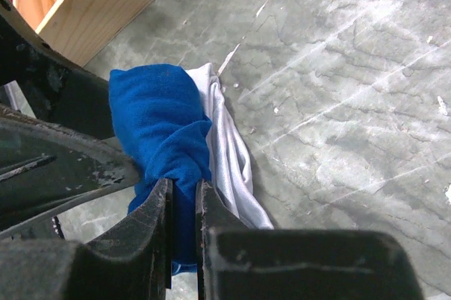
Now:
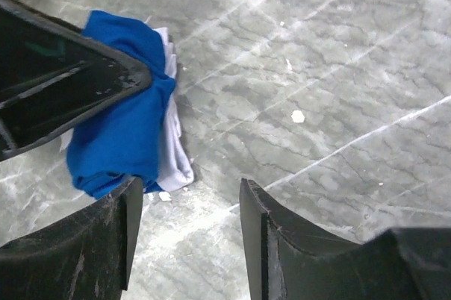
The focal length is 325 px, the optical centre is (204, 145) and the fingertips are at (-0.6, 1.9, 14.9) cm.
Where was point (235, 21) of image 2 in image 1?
[349, 42]
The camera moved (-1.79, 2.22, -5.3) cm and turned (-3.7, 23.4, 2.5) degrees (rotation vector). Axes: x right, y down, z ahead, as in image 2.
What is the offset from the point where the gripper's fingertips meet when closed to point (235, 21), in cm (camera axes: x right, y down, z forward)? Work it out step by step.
Same point in image 1: (349, 42)
Lens distortion: small
Corrected for the turn = (349, 42) rotated by (3.7, -23.4, -2.5) degrees = (204, 25)
Shift in x = 204 − 235 = -31 px
Pixels from centre = 204 − 204 = 0 px
Depth = (focal length × move right − pixels from centre × move ahead) ÷ shift = (325 × (-1.79) − 0 × (-5.3)) ÷ (-31) = (-581.75 − 0) ÷ (-31) = -581.75 ÷ (-31) = 18.8 cm
Right of the camera = (x − centre x) × depth ÷ focal length = (235 − 204) × 18.8 ÷ 325 = 1.8 cm
Down from the camera = (y − centre y) × depth ÷ focal length = (21 − 145) × 18.8 ÷ 325 = -7.2 cm
Offset = (right, down, depth) − fingertips = (1.8, -7.2, 18.8) − (-0.6, 1.9, 14.9) = (2.4, -9.1, 3.9) cm
Would the fingertips close on that exact spot? no
